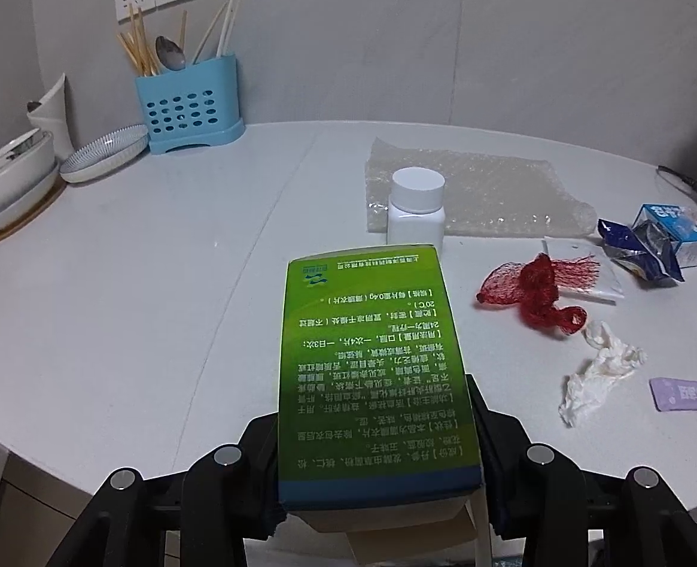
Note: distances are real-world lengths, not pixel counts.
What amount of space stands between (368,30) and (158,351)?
1.565 ft

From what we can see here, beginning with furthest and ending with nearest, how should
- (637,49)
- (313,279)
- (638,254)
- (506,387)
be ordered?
(637,49)
(638,254)
(506,387)
(313,279)

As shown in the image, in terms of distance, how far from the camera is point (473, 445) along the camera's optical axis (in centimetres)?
7.4

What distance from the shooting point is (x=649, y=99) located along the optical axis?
0.399m

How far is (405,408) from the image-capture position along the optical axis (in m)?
0.081

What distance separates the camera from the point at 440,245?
0.862ft

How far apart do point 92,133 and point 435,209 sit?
70.0 cm

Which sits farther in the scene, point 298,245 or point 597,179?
point 597,179

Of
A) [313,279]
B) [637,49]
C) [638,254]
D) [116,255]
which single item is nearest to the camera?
[313,279]

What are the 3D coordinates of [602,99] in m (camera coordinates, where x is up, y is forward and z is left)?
(0.302, 0.429, -0.395)

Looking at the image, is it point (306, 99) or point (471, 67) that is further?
point (306, 99)

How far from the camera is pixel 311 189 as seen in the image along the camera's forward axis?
37.2 cm

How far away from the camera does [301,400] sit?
85mm

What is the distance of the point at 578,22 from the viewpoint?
0.357m

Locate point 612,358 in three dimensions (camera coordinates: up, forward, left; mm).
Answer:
(-44, 177, -159)

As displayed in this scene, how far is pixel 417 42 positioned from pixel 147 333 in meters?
0.487

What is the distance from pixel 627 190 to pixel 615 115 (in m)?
0.165

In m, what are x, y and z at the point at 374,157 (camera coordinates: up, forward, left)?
(0.145, 0.405, -0.028)

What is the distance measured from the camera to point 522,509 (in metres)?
0.058

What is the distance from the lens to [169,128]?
47.7cm

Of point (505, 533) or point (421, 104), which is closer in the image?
point (505, 533)

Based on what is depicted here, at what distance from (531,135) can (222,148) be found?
1.550ft
